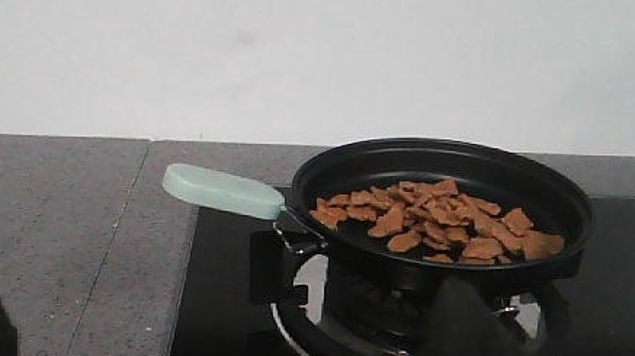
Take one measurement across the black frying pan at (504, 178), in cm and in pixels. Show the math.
Actual span ≈ 19.7 cm
Edges: (232, 211), (592, 219)
Span in the image = sqrt((592 - 232)^2 + (219 - 211)^2) = 360 px
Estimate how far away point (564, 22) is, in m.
0.629
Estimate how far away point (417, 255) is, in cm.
38.7
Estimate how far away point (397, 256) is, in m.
0.343
